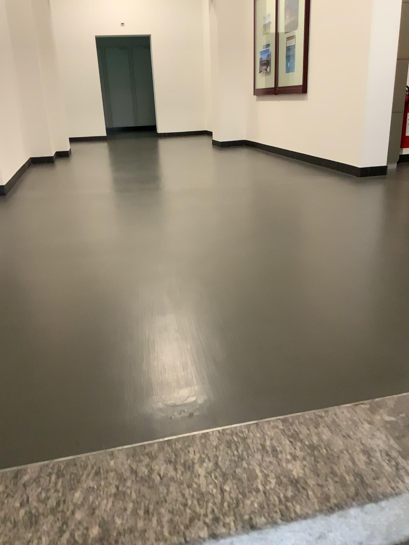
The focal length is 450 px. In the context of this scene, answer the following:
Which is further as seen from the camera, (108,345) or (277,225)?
(277,225)

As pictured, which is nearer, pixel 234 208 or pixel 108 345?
pixel 108 345

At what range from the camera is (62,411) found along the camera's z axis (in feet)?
4.20

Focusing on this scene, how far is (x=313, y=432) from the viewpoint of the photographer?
116cm

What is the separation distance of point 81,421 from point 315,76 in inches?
182

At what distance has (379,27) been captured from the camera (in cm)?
410

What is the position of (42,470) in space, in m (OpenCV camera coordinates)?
(-0.38, 0.49, 1.08)

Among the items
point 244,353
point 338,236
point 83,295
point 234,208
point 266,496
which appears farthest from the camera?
point 234,208

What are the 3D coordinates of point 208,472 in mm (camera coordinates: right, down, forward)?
(12, 480, 1050)

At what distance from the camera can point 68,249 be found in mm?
2764

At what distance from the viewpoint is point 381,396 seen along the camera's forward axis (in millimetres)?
1295

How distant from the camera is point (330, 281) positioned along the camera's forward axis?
2094 mm

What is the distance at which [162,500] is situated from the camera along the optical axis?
3.23 ft

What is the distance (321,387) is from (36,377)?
89cm

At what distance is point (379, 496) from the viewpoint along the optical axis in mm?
989

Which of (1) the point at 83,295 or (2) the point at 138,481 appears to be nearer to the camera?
(2) the point at 138,481

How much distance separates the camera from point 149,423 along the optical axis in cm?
122

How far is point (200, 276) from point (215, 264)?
0.63 ft

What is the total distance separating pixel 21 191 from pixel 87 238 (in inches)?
79.2

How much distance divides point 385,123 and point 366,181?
59cm

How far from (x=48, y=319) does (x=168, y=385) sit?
28.6 inches

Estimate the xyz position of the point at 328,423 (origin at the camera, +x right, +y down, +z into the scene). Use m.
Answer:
(0.33, 0.41, 1.19)

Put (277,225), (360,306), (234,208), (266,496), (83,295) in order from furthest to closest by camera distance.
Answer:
1. (234,208)
2. (277,225)
3. (83,295)
4. (360,306)
5. (266,496)
